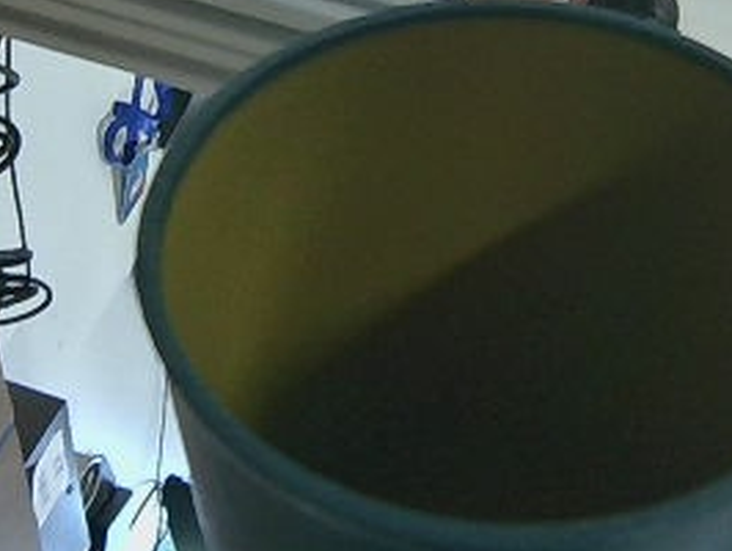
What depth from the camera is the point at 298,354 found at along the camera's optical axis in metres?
0.19

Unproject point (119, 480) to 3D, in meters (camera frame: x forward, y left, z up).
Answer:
(1.452, 0.271, -0.224)

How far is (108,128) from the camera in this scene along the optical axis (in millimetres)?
1132

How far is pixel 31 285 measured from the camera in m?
0.91

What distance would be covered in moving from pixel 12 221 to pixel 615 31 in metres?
0.87

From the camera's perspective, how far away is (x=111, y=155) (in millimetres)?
1151

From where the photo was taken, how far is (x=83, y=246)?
3.808 feet

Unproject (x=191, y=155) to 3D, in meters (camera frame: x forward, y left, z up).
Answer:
(0.154, 0.021, 0.014)

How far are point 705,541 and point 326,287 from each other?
0.08 metres

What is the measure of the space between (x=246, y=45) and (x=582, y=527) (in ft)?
1.40

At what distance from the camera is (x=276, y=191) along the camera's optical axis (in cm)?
17.0

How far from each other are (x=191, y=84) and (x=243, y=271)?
38.6 cm

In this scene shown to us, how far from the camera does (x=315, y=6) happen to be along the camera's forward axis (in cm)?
50.3

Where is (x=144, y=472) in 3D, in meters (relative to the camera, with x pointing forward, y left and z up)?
(1.537, 0.258, -0.228)

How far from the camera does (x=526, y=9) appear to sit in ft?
0.54

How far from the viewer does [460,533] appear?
0.12 metres
